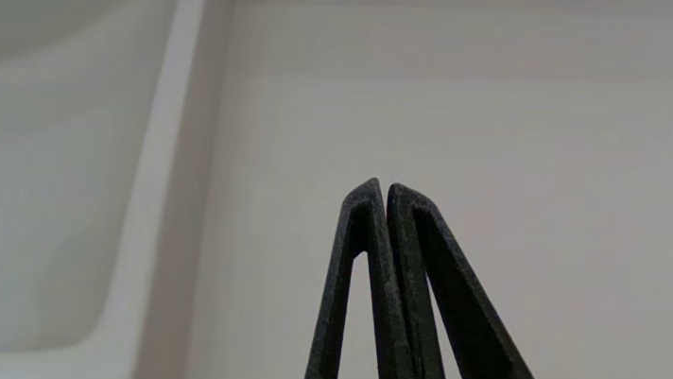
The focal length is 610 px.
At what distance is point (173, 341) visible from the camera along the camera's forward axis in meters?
0.254

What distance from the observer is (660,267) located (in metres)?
0.304

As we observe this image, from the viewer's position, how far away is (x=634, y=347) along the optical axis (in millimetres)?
275

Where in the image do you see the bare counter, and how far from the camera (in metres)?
[543, 170], 0.344 metres

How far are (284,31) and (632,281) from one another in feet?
0.877

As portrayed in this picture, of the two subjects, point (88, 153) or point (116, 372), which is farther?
point (88, 153)

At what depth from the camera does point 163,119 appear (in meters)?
0.292

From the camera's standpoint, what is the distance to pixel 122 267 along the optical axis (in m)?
0.239

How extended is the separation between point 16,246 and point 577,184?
32.3 cm

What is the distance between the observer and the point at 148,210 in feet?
0.850

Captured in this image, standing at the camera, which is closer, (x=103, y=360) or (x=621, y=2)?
(x=103, y=360)

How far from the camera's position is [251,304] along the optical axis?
28.6cm

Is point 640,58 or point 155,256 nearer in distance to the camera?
point 155,256

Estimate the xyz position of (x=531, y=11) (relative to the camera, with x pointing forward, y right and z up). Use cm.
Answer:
(44.2, 14.0, 12.8)

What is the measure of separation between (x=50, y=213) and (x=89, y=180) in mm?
30

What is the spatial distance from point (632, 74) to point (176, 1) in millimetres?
293

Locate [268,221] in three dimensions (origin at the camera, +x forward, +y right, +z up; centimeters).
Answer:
(31.7, -3.6, -1.7)

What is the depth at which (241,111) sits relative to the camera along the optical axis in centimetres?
36.9
